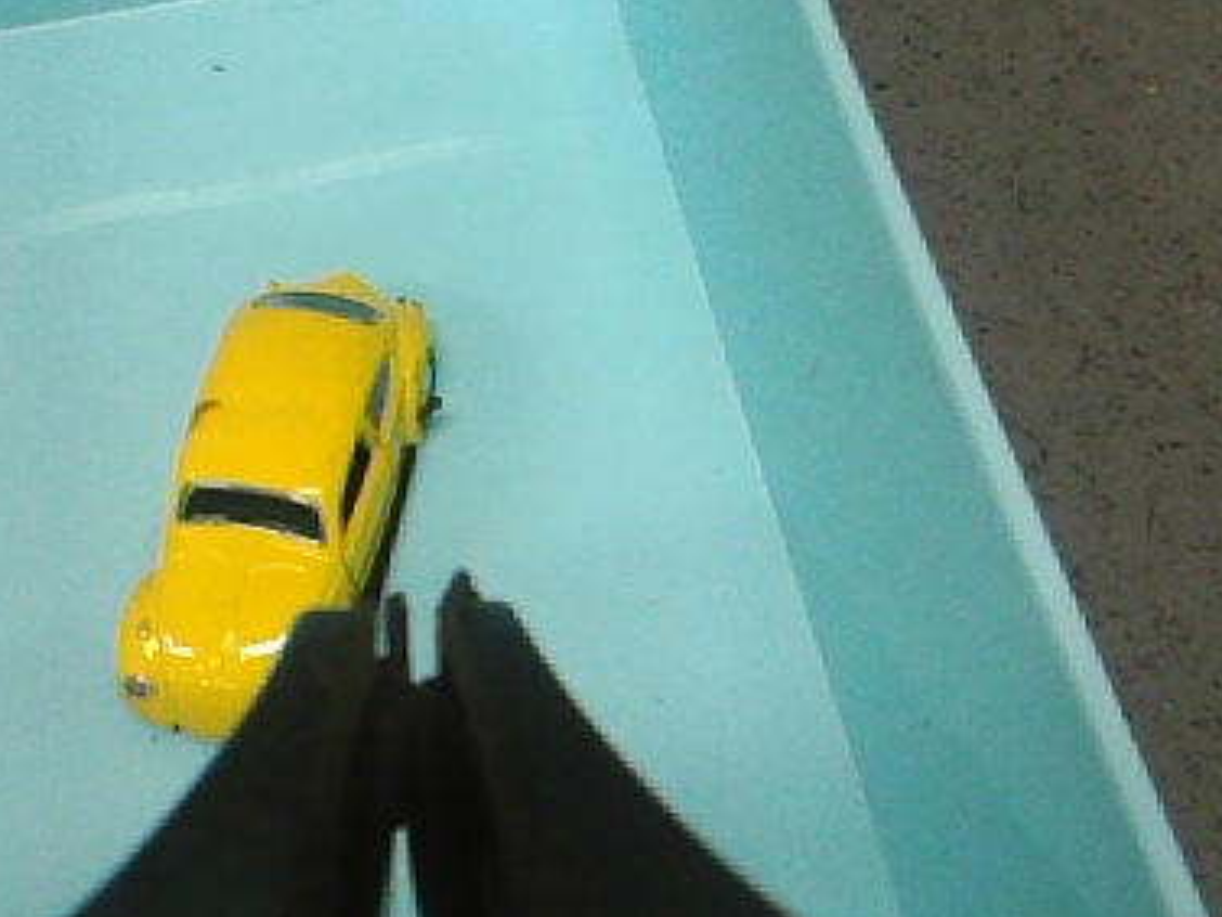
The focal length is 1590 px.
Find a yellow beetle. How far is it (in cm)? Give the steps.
Pixel: (316, 398)
Edge pixels: (201, 735), (360, 277)
Size in pixels = √((360 − 201)² + (735 − 277)²) = 485 px
Real size ≈ 10.0 cm
Depth = focal length × real size / size in pixels = 1590 × 10.0 / 485 = 32.8 cm
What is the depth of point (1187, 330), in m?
0.351
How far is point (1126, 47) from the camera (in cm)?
39.6
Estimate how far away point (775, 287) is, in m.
0.314
